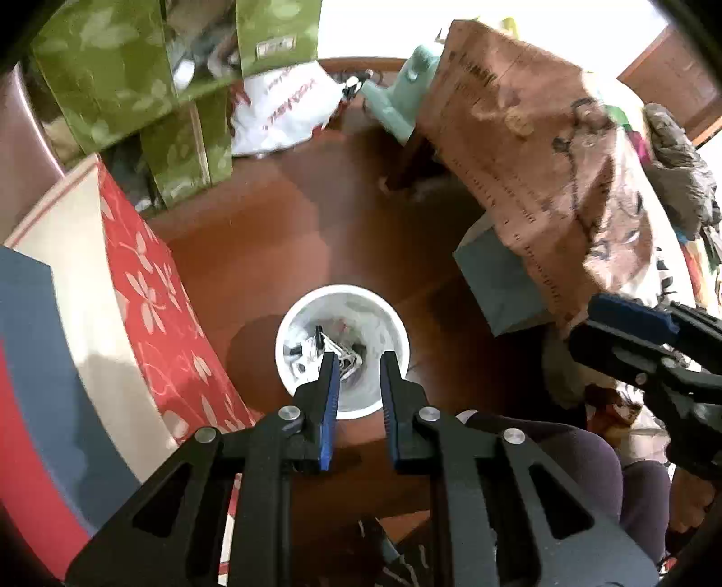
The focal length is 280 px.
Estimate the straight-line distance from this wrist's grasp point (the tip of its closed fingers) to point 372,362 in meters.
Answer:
0.39

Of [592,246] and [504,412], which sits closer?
[592,246]

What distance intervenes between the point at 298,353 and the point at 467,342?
391 millimetres

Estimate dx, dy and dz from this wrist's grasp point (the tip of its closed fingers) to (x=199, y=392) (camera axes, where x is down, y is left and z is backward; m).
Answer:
(0.086, 0.195, -0.145)

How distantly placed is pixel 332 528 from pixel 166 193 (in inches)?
32.62

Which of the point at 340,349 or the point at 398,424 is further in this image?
the point at 340,349

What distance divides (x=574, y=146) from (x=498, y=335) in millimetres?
517

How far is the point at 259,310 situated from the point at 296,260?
0.434 ft

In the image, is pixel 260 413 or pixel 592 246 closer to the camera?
pixel 592 246

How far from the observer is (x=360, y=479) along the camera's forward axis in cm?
48.6

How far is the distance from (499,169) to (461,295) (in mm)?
367

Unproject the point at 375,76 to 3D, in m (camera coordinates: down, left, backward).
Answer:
(-0.843, -0.053, -0.848)

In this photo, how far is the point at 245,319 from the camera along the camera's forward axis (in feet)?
1.69

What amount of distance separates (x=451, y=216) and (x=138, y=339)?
0.74 m

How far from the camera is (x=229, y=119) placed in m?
0.53

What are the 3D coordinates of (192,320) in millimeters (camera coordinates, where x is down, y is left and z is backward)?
(51, 300, -420)

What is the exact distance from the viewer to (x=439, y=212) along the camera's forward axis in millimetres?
712

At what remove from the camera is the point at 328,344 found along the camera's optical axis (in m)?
0.52

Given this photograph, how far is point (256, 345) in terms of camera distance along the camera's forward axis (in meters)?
0.51

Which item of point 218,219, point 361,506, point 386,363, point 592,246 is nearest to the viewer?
point 386,363

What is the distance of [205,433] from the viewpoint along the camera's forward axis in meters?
0.07

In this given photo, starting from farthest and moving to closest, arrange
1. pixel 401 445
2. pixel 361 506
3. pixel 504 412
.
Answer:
pixel 504 412
pixel 361 506
pixel 401 445

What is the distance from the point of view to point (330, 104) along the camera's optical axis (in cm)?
60.2

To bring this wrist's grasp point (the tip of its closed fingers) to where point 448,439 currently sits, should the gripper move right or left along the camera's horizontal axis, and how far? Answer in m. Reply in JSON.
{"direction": "right", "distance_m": 0.024}

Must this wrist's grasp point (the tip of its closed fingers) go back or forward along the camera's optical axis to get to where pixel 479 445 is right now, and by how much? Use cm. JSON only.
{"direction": "back", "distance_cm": 6.8}

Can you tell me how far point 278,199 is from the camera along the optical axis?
1.981 feet

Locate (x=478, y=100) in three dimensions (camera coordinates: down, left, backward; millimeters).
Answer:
(-289, -177, -320)
